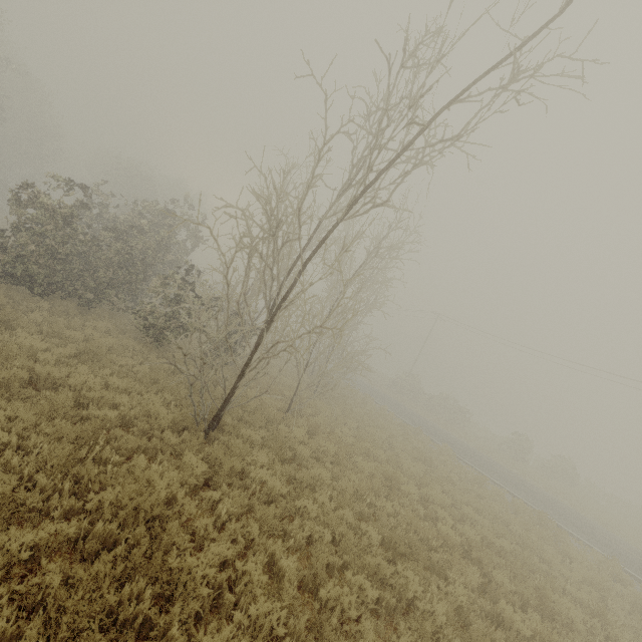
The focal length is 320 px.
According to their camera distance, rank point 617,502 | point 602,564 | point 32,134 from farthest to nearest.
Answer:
point 32,134, point 617,502, point 602,564

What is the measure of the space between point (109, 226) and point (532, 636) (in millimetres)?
22807

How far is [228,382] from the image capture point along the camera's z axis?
1355cm

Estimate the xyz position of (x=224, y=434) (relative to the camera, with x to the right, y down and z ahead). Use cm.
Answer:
(-262, 308, 868)

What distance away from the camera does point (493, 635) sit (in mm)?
5883

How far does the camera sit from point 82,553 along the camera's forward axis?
4.23 meters

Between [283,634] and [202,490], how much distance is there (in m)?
3.06

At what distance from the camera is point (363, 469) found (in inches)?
423

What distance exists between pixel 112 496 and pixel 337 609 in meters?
3.68

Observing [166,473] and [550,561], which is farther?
[550,561]

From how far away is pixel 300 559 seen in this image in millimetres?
6012

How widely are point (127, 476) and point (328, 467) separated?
234 inches

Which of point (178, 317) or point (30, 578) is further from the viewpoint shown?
point (178, 317)

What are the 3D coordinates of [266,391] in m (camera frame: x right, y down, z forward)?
(-1.62, 2.09, 9.51)

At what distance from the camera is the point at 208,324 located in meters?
9.08

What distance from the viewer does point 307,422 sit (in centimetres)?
1251

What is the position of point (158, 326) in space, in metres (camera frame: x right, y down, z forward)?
(-6.38, 0.22, 12.64)

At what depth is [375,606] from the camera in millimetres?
5238

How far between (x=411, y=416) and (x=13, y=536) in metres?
26.6

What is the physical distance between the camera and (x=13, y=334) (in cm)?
892

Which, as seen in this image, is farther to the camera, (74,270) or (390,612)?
(74,270)

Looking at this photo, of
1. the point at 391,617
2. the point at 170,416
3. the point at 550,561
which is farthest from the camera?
the point at 550,561

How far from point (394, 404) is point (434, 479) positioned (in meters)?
17.4
